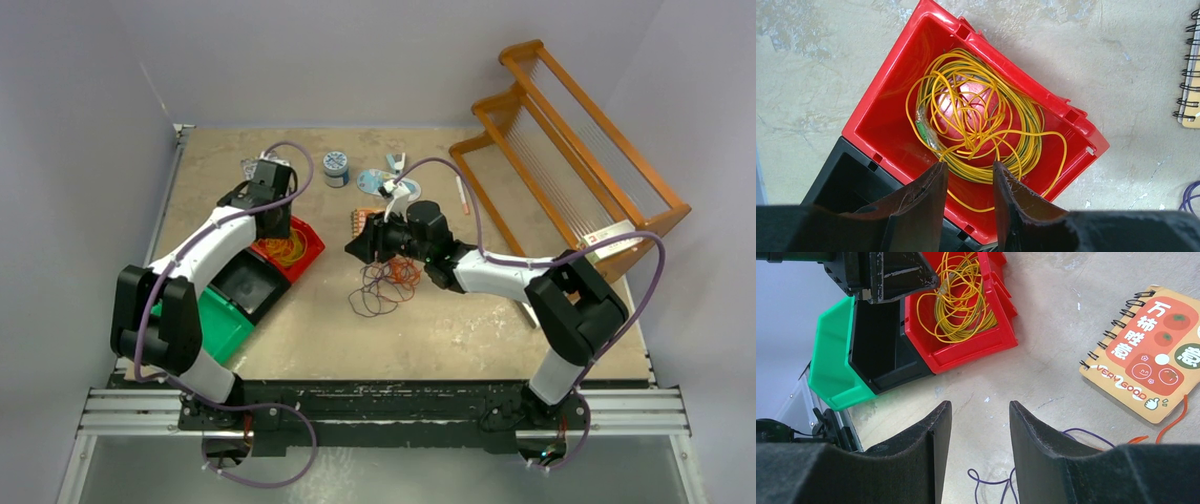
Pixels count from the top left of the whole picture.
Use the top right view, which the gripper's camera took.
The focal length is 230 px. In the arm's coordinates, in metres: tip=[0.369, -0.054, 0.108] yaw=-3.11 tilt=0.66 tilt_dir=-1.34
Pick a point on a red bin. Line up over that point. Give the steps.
Red bin: pixel (886, 110)
Spot straight below the gripper: (984, 139)
Offset right in the image: about -0.075 m
Offset up in the image: about 0.032 m
Image right, in the arm's axes = (cos(yaw), sin(yaw)) = (cos(-3.11), sin(-3.11)) = (-1.000, -0.032)
Image up, in the arm's axes = (-sin(yaw), cos(yaw)) = (0.032, -1.000)
Move = offset right * image right + offset up * image up = -0.075 * (-1.000, -0.032) + 0.032 * (0.032, -1.000) = (0.076, -0.030) m
Goal = tip + move = (0.369, -0.054) + (0.076, -0.030) = (0.445, -0.084) m
Distance to move = sqrt(0.076^2 + (-0.030)^2) = 0.082 m
Lined up to begin with (within 0.02 m)? 0.082 >= 0.02, so no
